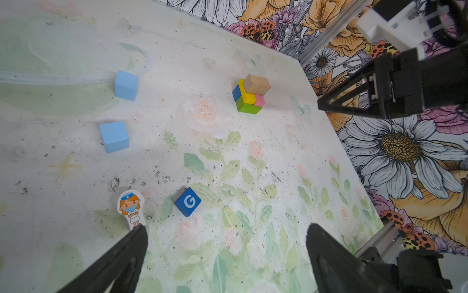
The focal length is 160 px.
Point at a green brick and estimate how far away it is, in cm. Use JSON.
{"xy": [246, 108], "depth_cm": 41.9}
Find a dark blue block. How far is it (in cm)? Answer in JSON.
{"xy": [189, 200], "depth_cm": 25.7}
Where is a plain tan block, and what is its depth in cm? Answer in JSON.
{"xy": [256, 83], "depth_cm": 38.3}
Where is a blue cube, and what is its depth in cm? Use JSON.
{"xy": [114, 133], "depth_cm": 23.1}
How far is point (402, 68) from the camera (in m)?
0.176
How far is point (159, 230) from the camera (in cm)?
23.4
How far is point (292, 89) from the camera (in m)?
0.629
